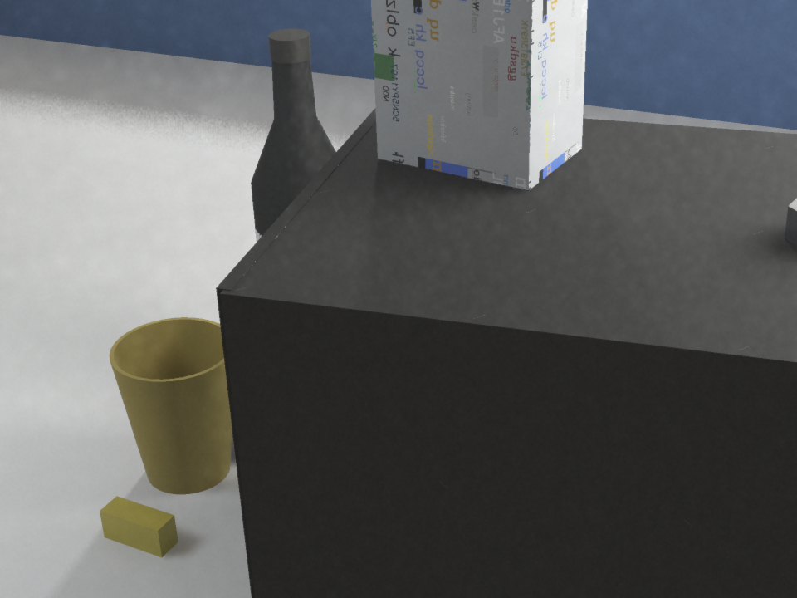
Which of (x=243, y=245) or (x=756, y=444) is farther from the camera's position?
(x=243, y=245)

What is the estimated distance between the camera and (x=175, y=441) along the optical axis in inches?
35.98

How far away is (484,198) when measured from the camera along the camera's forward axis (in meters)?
0.655

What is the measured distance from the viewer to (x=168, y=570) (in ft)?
2.857

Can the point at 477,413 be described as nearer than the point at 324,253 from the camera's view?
Yes

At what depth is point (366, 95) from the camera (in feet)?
5.578

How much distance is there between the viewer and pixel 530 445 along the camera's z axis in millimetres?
564

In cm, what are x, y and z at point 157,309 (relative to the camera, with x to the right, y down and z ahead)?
(-22.7, 1.0, 119.7)

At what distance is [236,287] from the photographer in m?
0.579

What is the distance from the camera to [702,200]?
645 mm

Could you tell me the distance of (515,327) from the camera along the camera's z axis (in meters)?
0.539

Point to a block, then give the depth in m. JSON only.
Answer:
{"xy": [139, 526], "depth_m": 0.879}

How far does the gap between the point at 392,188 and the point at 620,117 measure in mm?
983

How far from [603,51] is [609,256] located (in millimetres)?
1057

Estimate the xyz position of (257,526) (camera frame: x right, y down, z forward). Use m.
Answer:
(-0.070, 0.113, 0.635)

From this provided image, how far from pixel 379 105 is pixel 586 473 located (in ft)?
0.789

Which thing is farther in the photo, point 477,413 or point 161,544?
point 161,544

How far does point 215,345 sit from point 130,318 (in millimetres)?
254
